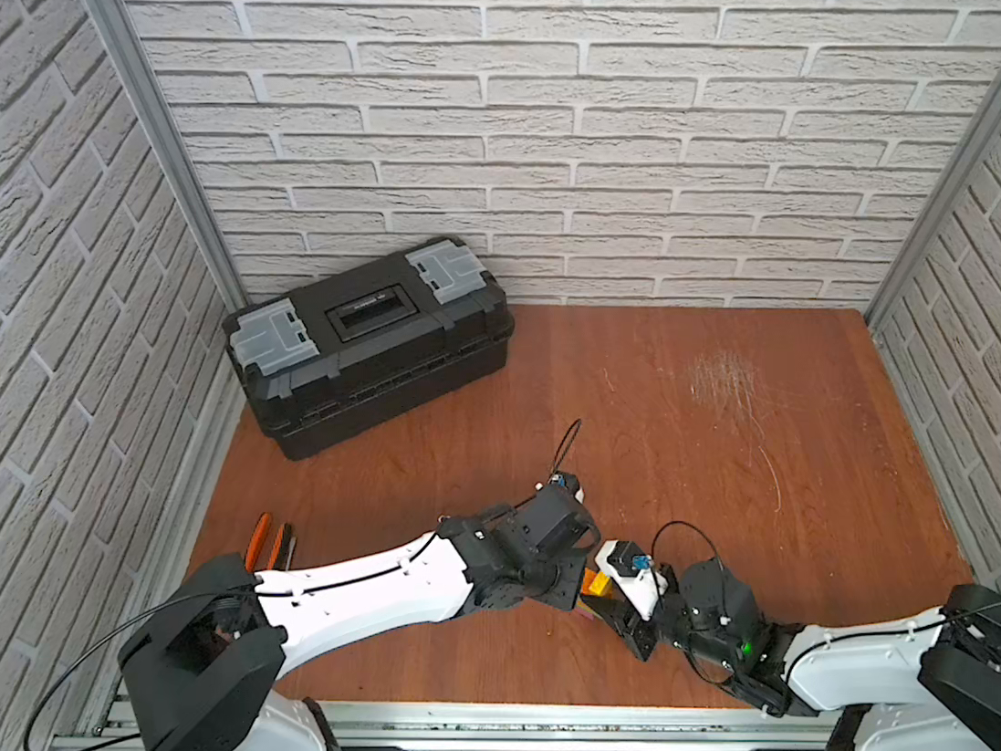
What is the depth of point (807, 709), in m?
0.636
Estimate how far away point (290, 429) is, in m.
0.938
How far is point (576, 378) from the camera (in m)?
1.141
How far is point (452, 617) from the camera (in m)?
0.587
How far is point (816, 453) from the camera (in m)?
1.048
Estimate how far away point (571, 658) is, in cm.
84.7
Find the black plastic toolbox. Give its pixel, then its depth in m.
(328, 375), 0.926 m
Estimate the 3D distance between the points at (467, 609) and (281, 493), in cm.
53.5
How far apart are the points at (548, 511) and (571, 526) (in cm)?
2.6
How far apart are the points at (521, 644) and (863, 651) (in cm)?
43.2
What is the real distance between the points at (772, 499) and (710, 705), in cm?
32.0
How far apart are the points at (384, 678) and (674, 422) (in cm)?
57.7
